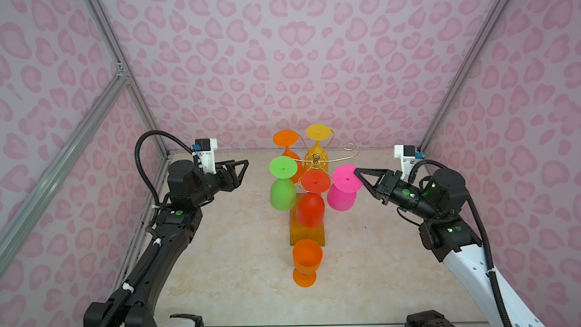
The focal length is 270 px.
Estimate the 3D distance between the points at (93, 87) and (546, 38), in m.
1.259
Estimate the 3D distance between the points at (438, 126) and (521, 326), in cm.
89.5
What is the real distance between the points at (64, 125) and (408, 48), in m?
1.066
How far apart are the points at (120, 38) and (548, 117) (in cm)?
126.2
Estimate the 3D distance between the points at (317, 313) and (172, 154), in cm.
89.6
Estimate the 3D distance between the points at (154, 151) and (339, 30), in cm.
89.3
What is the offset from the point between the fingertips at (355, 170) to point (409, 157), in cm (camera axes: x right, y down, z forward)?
11.4, -3.0, -3.9
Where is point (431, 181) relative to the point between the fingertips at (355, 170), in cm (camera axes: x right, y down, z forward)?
11.3, 2.2, -13.6
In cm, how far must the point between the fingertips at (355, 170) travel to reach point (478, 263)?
30.3
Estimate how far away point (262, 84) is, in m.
1.021
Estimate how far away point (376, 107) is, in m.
1.103
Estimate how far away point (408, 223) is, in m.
0.608
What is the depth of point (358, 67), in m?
0.975
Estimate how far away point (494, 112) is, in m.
0.868
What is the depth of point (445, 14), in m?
0.838
